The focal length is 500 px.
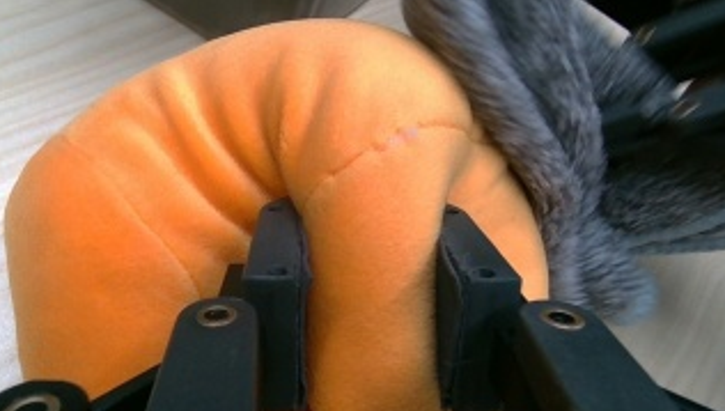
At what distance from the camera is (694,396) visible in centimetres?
21.0

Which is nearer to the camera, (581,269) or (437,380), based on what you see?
(437,380)

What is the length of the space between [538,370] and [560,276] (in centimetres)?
9.7

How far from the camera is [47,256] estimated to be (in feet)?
0.315

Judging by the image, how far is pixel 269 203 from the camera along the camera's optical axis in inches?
4.12

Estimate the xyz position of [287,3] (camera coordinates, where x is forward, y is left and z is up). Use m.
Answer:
(0.214, 0.033, 0.087)

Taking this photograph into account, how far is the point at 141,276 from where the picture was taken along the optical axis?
3.70 inches

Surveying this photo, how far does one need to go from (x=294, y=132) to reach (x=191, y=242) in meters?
0.031

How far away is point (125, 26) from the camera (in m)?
0.225

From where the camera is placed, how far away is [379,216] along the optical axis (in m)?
0.089

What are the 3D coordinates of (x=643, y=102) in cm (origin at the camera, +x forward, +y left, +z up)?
(14.4, -7.7, 2.8)

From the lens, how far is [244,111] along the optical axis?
0.348ft

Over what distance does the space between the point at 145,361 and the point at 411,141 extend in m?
0.065

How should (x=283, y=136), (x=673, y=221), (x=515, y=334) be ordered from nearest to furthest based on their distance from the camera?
(x=515, y=334) < (x=283, y=136) < (x=673, y=221)

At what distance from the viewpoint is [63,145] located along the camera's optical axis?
10.5 cm

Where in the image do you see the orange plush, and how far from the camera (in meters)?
(290, 171), 0.098 meters

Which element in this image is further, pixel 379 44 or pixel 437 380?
pixel 379 44

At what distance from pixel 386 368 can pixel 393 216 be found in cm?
2.6
